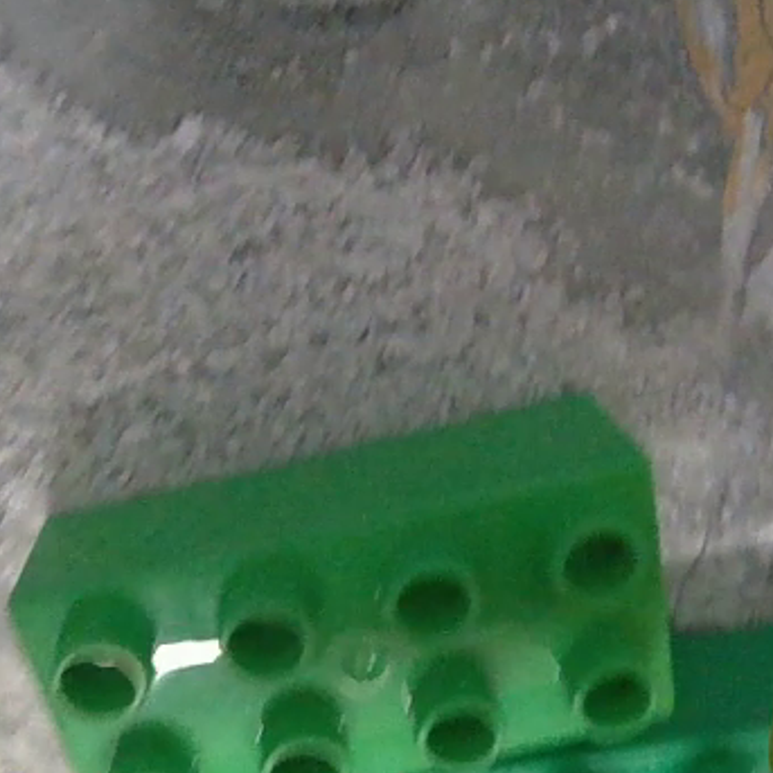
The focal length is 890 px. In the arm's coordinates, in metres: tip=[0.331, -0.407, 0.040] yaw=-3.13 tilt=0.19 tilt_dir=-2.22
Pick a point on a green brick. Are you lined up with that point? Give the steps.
Green brick: pixel (359, 629)
Going straight down, the gripper lands at: (359, 726)
Gap right in the image ~ -0.001 m
Gap up in the image ~ 0.013 m
Image right, in the arm's axes = (cos(yaw), sin(yaw)) = (cos(-3.13), sin(-3.13)) = (-1.000, -0.012)
Image up, in the arm's axes = (-sin(yaw), cos(yaw)) = (0.012, -1.000)
Move = gap right * image right + gap up * image up = -0.001 * (-1.000, -0.012) + 0.013 * (0.012, -1.000) = (0.001, -0.013) m
Goal = tip + move = (0.331, -0.407) + (0.001, -0.013) = (0.332, -0.420) m
Distance to move = sqrt(0.001**2 + (-0.013)**2) = 0.013 m
Lined up (within 0.02 m)? 0.013 < 0.02, so yes
